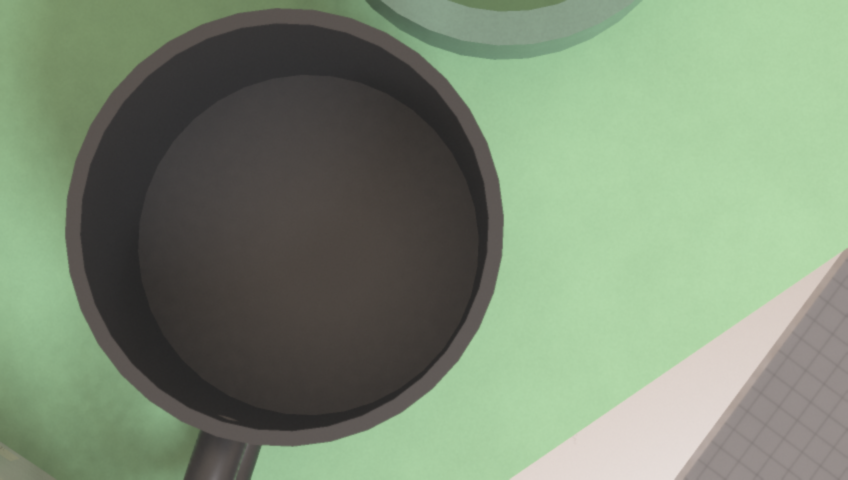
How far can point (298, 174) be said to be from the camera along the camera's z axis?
473 mm

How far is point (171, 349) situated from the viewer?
466mm

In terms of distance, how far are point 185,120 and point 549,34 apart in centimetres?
8.6

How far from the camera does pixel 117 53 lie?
47.9 centimetres

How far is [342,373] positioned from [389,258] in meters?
0.029

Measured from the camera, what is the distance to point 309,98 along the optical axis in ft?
1.555

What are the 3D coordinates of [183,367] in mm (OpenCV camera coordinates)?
(-55, 29, 459)

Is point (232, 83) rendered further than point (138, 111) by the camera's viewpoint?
Yes

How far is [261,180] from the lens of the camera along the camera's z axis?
0.473 m

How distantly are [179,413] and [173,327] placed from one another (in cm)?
8.2

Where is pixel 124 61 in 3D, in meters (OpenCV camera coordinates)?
(-0.071, -0.042, 0.479)

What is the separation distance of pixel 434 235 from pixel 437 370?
0.084 meters

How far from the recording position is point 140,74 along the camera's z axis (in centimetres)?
39.5

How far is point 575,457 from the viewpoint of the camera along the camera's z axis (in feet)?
1.562

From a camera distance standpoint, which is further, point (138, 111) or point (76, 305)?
point (76, 305)

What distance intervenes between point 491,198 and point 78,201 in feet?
0.265

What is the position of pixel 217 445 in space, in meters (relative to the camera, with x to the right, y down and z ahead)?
(-0.041, 0.041, 0.402)

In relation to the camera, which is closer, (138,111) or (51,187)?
(138,111)

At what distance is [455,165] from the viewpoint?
1.553 feet

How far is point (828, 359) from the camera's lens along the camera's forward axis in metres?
1.130

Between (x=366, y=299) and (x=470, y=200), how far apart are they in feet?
0.110
